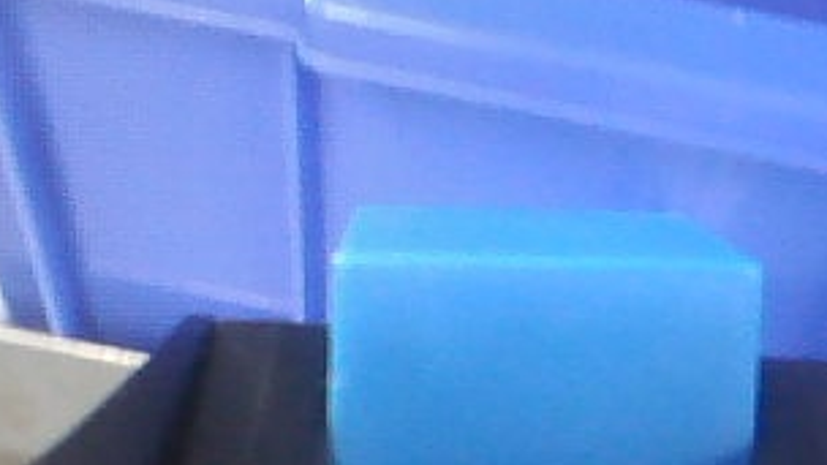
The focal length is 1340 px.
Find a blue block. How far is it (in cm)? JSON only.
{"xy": [537, 439], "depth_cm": 10.5}
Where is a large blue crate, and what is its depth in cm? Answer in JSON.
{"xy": [569, 101], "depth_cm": 26.2}
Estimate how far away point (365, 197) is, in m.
0.306
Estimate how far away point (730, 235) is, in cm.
29.8
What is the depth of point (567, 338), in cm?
10.3
